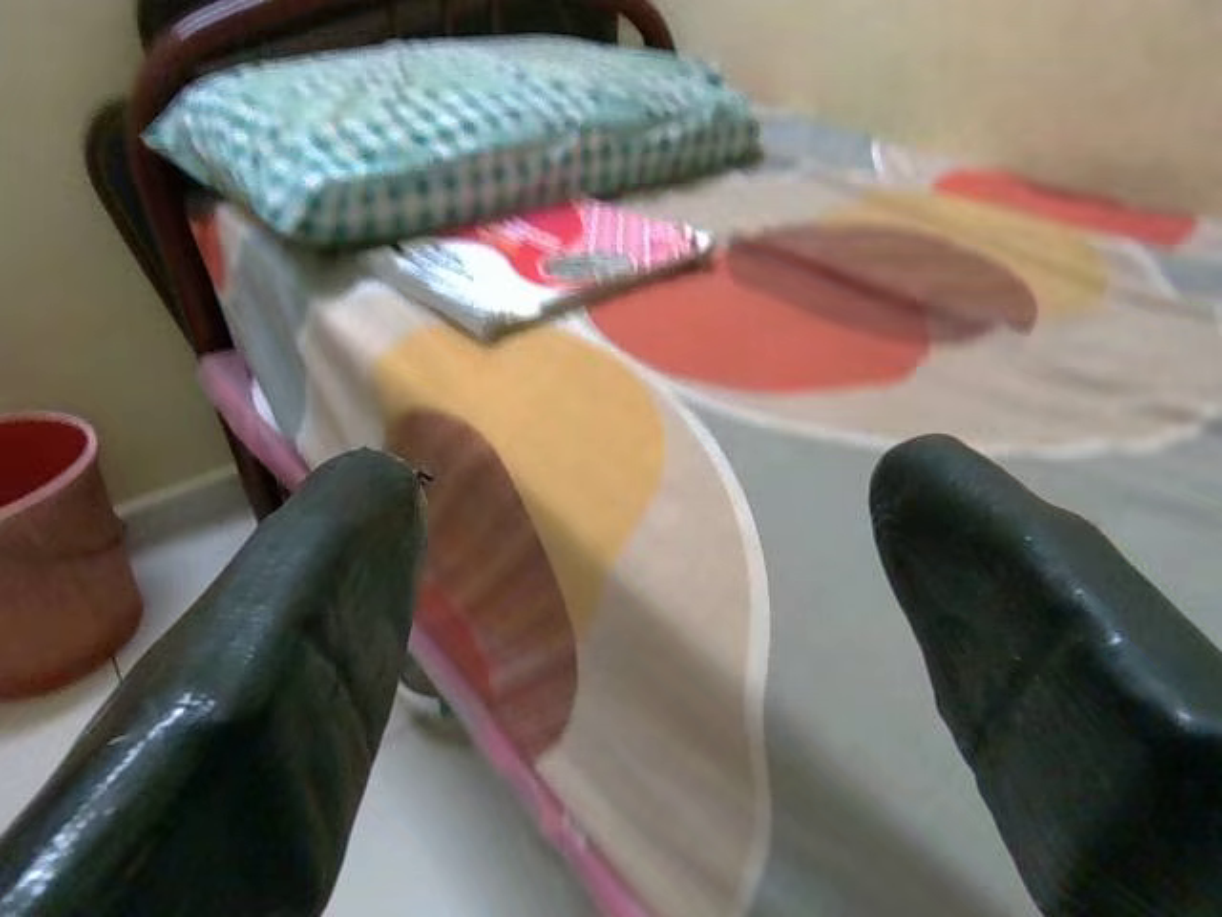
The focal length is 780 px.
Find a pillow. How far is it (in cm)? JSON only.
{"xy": [401, 138], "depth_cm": 70.4}
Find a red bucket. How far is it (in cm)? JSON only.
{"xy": [69, 597], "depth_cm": 95.1}
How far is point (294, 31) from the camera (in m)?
0.941
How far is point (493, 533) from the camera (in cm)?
51.4
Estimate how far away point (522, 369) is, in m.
0.564
